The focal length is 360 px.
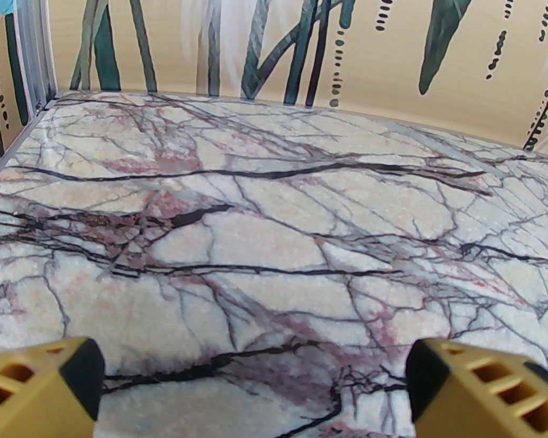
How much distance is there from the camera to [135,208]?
25.9cm

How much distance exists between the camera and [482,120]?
1.505 feet

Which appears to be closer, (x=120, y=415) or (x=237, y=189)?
(x=120, y=415)

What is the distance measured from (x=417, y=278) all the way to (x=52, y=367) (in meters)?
0.246

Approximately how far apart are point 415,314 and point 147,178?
236mm

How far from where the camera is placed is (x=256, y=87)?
426mm

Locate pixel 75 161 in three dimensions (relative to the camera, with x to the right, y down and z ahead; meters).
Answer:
(-0.181, -0.049, 0.284)

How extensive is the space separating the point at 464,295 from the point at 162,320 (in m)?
0.223

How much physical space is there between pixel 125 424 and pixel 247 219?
0.172 meters

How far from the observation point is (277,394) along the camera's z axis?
181 mm

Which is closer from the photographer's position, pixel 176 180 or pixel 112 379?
pixel 112 379

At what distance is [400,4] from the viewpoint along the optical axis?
1.126 feet

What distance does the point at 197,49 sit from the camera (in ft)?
1.258

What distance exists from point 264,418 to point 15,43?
0.475m

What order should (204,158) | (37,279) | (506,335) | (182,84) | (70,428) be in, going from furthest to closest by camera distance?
(182,84)
(204,158)
(506,335)
(37,279)
(70,428)

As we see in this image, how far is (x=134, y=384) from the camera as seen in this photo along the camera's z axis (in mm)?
169

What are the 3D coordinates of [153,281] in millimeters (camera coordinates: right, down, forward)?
(-77, 41, 218)

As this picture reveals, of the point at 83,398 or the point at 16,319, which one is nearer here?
the point at 83,398

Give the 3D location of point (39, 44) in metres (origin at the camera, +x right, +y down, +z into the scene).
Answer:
(-0.306, -0.221, 0.339)

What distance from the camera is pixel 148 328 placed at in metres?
0.196

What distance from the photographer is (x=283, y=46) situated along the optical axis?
385mm

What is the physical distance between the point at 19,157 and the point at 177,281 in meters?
0.215

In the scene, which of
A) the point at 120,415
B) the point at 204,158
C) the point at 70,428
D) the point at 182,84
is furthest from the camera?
the point at 182,84
